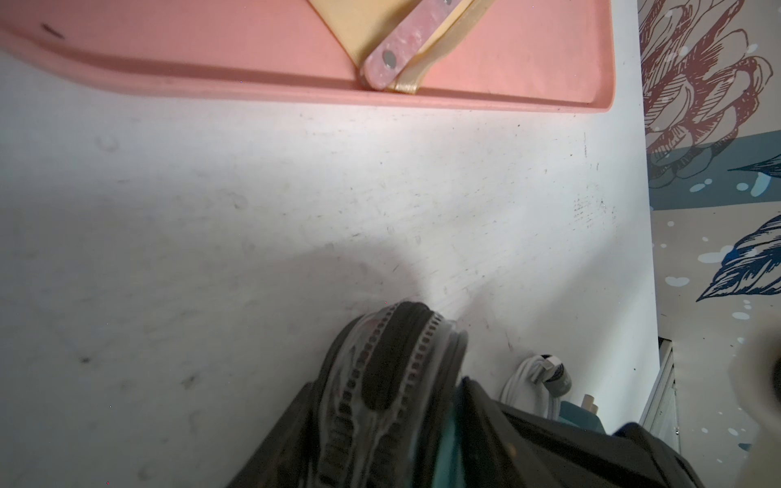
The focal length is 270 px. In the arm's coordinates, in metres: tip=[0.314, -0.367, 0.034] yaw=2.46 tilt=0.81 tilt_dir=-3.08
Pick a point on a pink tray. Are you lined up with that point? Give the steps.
Pink tray: pixel (533, 59)
Where the gripper would land, going straight down: (389, 393)
Gap right in the image ≈ 0.129 m
Gap up in the image ≈ 0.166 m
Image right, in the arm's axes = (cos(yaw), sin(yaw)) = (cos(2.46), sin(2.46)) = (-0.777, 0.630)
Image up, in the arm's axes = (-sin(yaw), cos(yaw)) = (-0.630, -0.777)
Move = gap right × image right + gap up × image up = 0.129 × (-0.777, 0.630) + 0.166 × (-0.630, -0.777) = (-0.205, -0.048) m
New position = tip + move = (0.314, -0.367) + (-0.205, -0.048) = (0.109, -0.415) m
Distance to move = √((-0.205)² + (-0.048)²) = 0.211 m
Lined up (within 0.02 m)? 0.211 ≥ 0.02, so no
